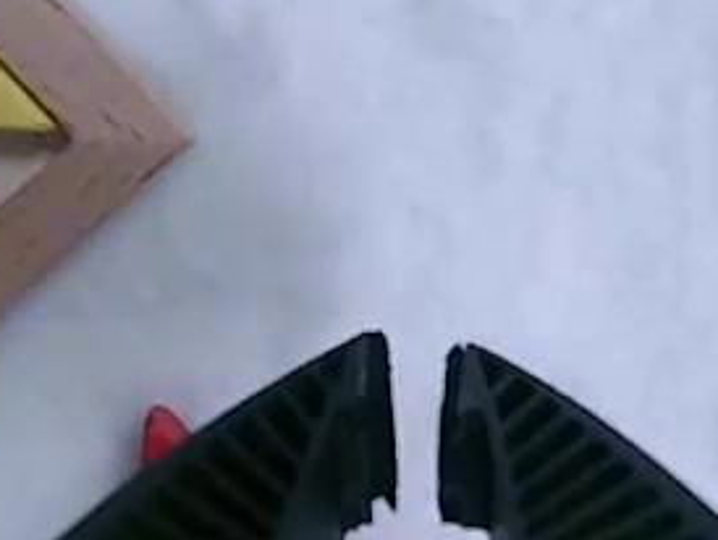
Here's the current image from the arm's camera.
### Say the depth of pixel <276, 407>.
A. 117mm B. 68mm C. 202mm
A.

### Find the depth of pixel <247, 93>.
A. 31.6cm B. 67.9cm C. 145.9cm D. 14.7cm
D.

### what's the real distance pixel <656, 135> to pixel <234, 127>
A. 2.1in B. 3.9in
A.

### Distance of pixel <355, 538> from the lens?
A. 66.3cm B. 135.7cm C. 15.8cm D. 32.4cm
C.

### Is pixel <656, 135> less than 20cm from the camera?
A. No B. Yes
B.

